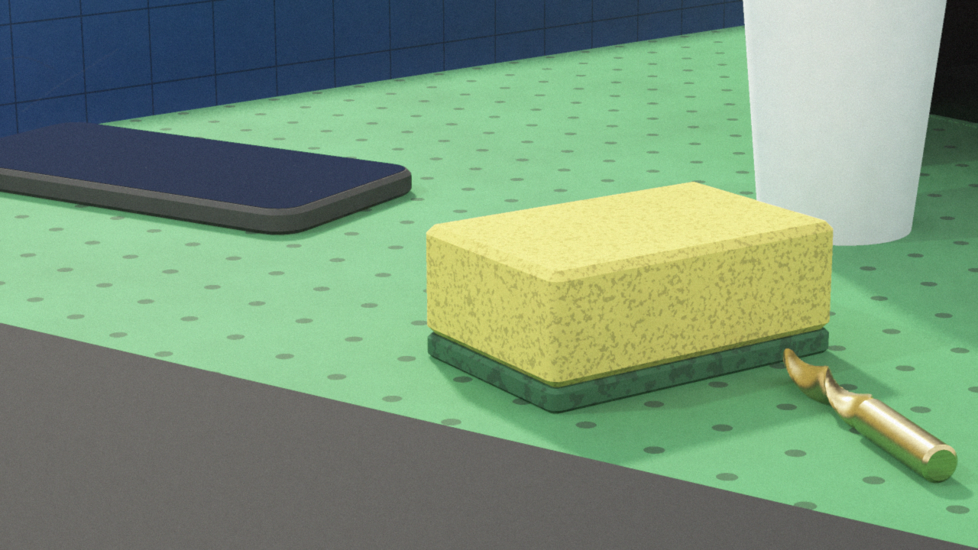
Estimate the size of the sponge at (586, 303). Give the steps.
True size ≈ 9.9 cm
Endpoints: (432, 329), (831, 263)
Size in pixels = √((831 − 432)² + (329 − 263)²) = 404 px
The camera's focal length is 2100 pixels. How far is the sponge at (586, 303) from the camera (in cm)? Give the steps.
Distance from the camera = focal length × true size ÷ size in pixels = 2100 × 9.9 ÷ 404 = 51.5 cm
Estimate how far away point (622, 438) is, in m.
0.466
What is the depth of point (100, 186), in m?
0.671
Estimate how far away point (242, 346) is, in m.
0.532
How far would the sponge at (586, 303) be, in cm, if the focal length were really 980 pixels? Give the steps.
Distance from the camera = focal length × true size ÷ size in pixels = 980 × 9.9 ÷ 404 = 24.0 cm
